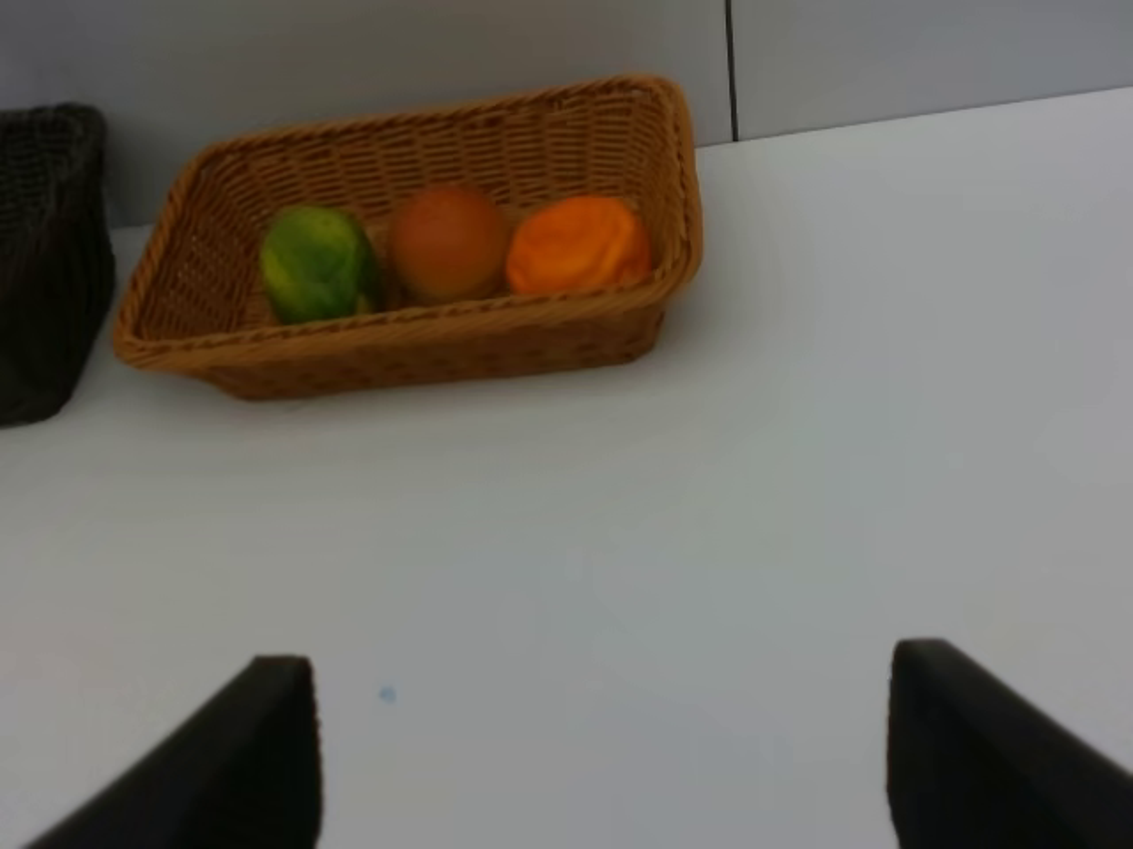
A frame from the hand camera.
Q: Need to know how long the tan basket at x=608, y=137 is before moving on.
[A] 29cm [B] 17cm
A: [A] 29cm
Q: What's the fruit at x=585, y=243's width?
[A] 7cm [B] 3cm [C] 15cm
A: [A] 7cm
Q: Which is closer to where the photo was taken from, the fruit at x=585, y=243 or the tan basket at x=608, y=137?
[A] the fruit [B] the tan basket
A: [A] the fruit
Q: Give me the direct distance from the fruit at x=585, y=243 to the tan basket at x=608, y=137.
[A] 9cm [B] 13cm
A: [B] 13cm
